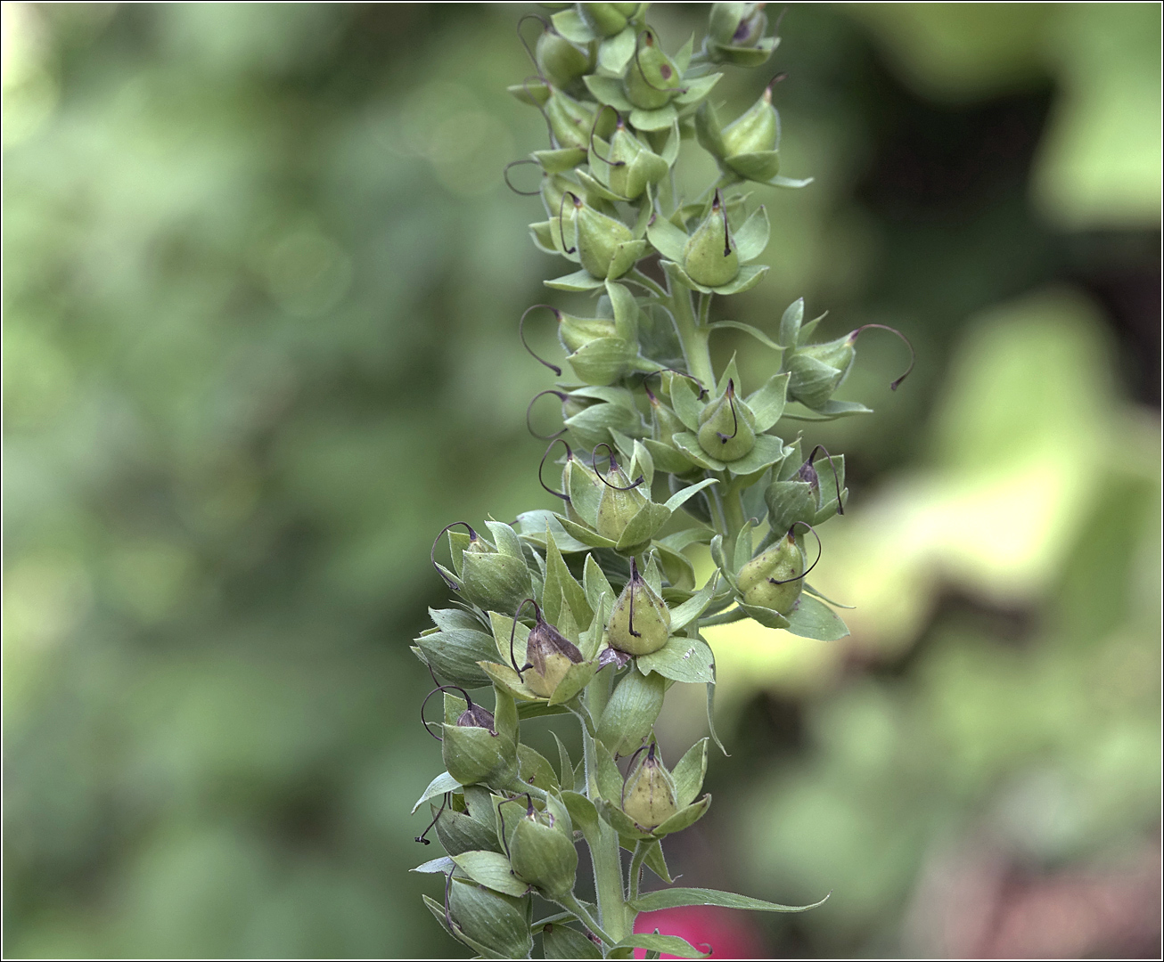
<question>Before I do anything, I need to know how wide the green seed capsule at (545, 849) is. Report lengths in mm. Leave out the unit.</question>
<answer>11</answer>
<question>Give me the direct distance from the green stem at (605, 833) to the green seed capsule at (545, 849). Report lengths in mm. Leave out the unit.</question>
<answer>19</answer>
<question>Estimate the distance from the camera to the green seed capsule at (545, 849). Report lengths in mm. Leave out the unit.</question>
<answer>284</answer>
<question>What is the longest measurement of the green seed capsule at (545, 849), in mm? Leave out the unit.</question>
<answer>17</answer>
